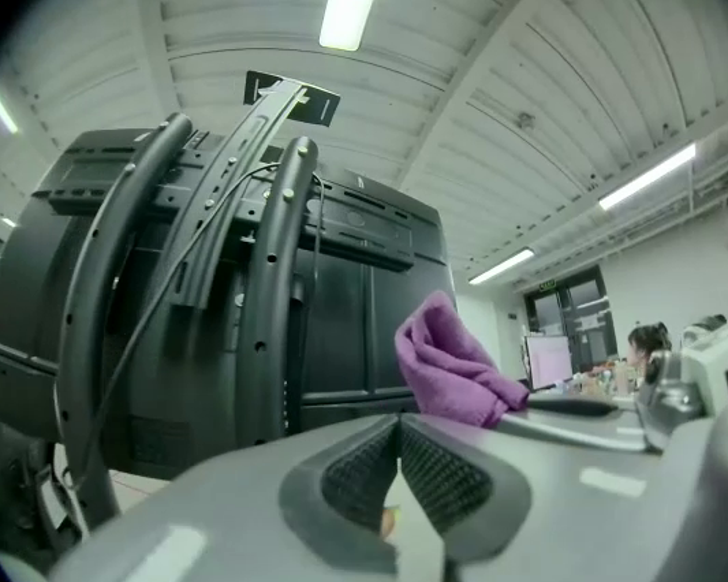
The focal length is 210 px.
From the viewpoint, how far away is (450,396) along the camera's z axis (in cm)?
10.1

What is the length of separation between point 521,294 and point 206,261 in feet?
17.824

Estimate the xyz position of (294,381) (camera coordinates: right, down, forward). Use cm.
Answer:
(-10.4, 13.0, 28.0)

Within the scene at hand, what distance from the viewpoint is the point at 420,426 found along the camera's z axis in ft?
0.270

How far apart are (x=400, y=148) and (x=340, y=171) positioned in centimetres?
144.1

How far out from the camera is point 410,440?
0.085 meters

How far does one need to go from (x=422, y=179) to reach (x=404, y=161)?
26.9 centimetres

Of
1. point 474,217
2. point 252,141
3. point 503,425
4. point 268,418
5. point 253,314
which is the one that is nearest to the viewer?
point 503,425

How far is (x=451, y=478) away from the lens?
0.182 feet

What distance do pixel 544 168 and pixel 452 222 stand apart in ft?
3.982

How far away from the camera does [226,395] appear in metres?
0.217

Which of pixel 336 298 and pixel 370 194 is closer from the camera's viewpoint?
pixel 336 298

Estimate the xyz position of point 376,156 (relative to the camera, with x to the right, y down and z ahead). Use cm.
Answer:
(8.1, -119.5, 168.1)

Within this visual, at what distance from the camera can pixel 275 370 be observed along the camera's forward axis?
181 millimetres

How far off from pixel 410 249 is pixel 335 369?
249 millimetres

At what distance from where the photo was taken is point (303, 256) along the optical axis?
37.2 cm

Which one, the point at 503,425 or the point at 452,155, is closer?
the point at 503,425

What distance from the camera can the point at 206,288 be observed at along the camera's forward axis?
0.702ft

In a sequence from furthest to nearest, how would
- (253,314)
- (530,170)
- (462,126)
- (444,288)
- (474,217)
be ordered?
(474,217), (530,170), (462,126), (444,288), (253,314)

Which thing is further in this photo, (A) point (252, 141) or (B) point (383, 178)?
(B) point (383, 178)

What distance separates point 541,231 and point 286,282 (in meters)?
3.262

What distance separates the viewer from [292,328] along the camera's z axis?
0.310 metres

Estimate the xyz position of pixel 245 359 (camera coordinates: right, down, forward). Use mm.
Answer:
(-112, 62, 176)
